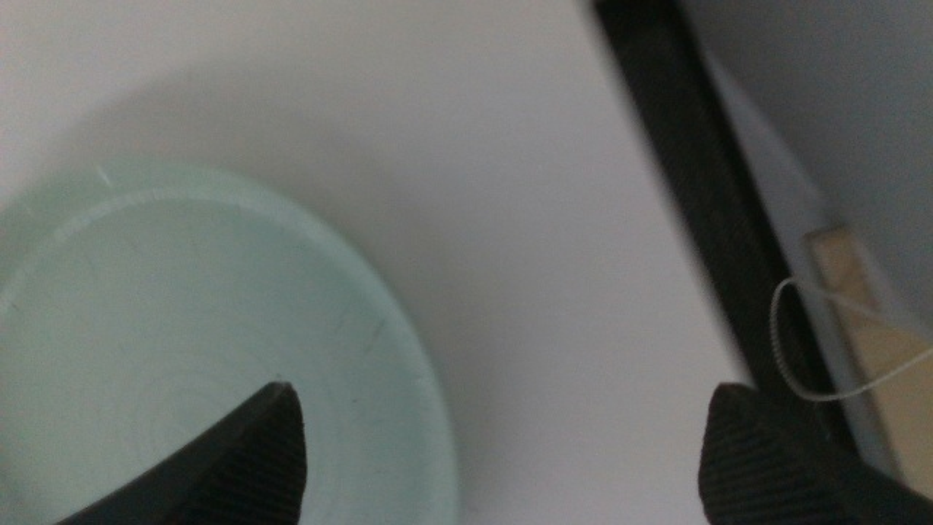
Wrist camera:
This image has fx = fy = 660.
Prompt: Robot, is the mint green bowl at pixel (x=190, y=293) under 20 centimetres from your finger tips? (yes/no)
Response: Yes

